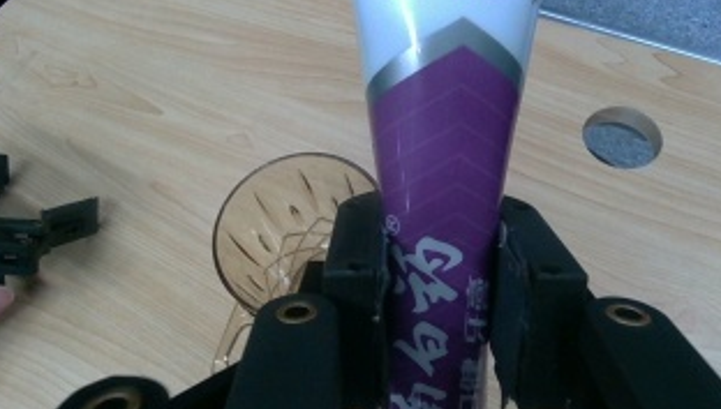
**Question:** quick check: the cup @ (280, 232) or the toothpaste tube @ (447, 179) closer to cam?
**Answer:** The toothpaste tube.

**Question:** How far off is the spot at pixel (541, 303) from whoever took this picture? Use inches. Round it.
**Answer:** About 3 in.

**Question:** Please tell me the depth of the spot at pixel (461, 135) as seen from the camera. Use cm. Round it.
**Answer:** About 8 cm.

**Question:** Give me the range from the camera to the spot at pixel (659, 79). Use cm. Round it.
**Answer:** About 34 cm.

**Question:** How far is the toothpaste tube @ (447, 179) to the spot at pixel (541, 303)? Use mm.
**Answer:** About 24 mm.

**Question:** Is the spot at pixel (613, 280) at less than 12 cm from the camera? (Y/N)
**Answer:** N.

